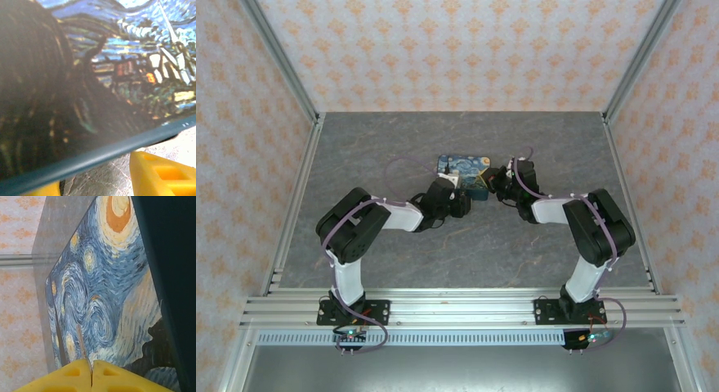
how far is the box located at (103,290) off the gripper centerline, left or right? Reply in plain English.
Taken left-right from the claw, the box located at (103,290) is located 0.2 inches right.
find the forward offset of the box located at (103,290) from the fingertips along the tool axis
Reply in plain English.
Along the tool axis, the box located at (103,290) sits beyond the tool tip by 1.3 inches.
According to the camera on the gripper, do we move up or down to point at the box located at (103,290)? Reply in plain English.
Going by the hand-eye camera, the hand must shift toward the box located at (103,290) up.
